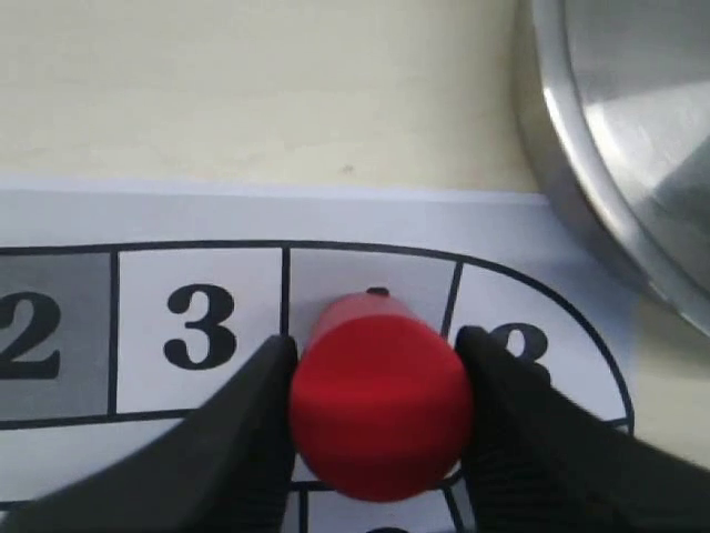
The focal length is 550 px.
- What's the camera depth reading for point x=32, y=83?
- 15.0 centimeters.
- What's the range from the camera to point x=529, y=39?
- 12.3 centimeters.
- depth from camera for point x=373, y=80
- 15.9 centimeters.
- Judge whether point x=110, y=48 lies more than 10 centimeters away from the camera.
- Yes.
- What's the range from the camera to point x=639, y=23?
- 16.5 centimeters.
- distance camera point x=614, y=73
- 16.4 centimeters.
